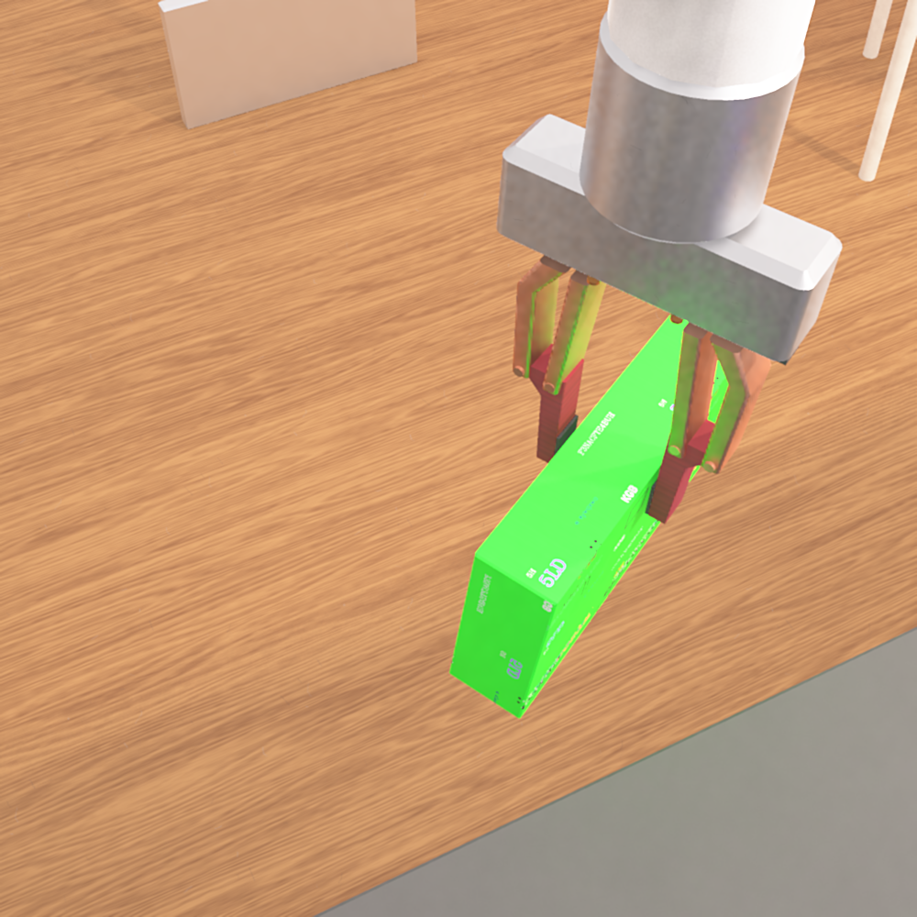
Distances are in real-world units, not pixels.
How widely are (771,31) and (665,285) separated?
0.104 meters

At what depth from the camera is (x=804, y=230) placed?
1.422 ft

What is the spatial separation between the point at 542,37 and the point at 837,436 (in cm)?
111.6

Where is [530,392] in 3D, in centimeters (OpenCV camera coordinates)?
(11.0, -10.2, 200.2)

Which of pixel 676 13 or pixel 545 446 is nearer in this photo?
pixel 676 13

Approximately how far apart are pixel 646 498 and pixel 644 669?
3.881 feet

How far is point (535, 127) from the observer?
1.519ft

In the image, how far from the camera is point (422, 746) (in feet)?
5.340

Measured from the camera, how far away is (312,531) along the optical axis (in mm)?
1839

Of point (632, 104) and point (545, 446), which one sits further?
point (545, 446)

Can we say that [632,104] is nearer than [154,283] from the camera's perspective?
Yes

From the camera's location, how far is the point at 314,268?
2182mm

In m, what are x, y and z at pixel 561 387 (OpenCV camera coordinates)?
(0.042, -0.029, 0.530)

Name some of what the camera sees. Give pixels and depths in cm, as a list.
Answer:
- box [570, 534]: 50.8 cm

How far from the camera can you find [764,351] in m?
0.446

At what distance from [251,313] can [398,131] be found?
1.717 ft

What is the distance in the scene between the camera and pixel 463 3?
8.799ft

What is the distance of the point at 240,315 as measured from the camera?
2113mm
